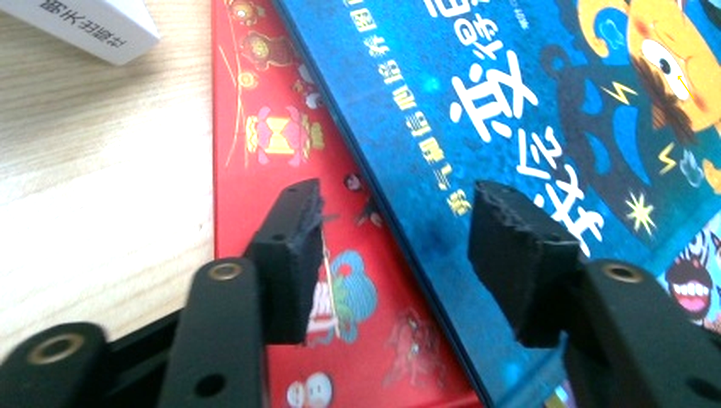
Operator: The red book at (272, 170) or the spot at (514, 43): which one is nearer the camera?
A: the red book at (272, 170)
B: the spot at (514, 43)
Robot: A: the red book at (272, 170)
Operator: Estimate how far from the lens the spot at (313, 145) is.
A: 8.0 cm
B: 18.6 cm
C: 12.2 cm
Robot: C: 12.2 cm
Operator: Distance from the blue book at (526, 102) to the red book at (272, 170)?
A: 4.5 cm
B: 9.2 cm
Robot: B: 9.2 cm
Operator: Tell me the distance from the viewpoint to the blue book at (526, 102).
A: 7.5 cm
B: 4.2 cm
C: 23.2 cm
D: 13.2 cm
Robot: D: 13.2 cm
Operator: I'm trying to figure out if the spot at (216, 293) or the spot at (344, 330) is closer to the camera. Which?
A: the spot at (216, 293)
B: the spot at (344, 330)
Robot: A: the spot at (216, 293)
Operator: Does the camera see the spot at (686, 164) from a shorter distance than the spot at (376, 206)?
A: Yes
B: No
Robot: B: No
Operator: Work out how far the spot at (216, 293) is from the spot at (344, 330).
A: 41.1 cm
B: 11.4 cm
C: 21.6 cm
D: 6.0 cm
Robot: D: 6.0 cm
